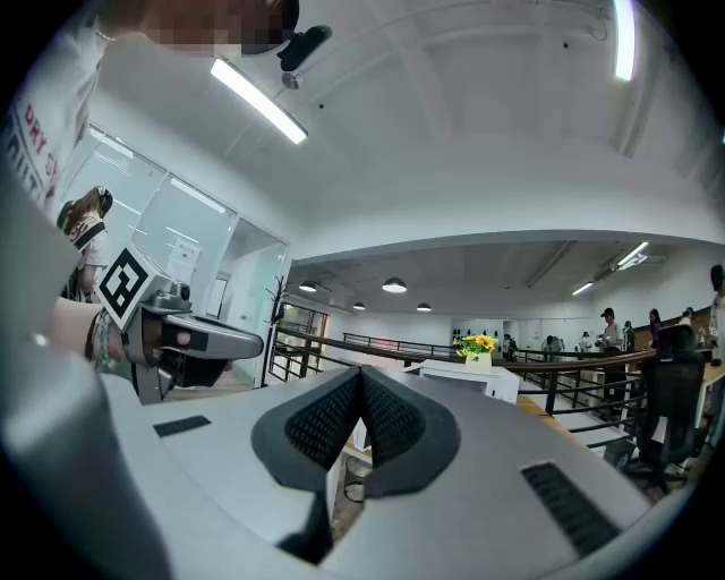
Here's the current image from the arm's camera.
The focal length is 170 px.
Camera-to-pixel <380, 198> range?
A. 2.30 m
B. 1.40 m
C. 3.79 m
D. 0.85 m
A.

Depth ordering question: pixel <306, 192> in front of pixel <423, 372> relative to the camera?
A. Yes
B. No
B.

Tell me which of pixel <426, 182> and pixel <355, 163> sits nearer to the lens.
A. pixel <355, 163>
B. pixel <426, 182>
B.

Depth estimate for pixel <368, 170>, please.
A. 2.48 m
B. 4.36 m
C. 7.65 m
A.

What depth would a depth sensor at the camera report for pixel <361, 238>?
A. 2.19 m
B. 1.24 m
A.

